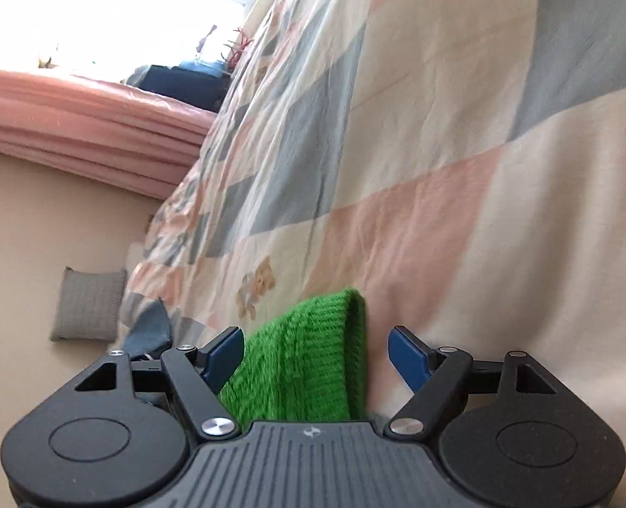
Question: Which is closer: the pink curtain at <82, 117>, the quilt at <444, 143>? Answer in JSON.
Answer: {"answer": "quilt"}

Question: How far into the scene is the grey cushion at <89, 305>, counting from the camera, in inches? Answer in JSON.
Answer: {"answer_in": 51.0}

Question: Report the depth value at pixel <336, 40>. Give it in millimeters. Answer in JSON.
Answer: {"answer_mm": 215}

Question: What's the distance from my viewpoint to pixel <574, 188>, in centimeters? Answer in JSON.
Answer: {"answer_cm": 7.1}

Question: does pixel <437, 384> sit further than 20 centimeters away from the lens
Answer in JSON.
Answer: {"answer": false}

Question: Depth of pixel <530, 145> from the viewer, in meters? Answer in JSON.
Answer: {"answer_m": 0.090}

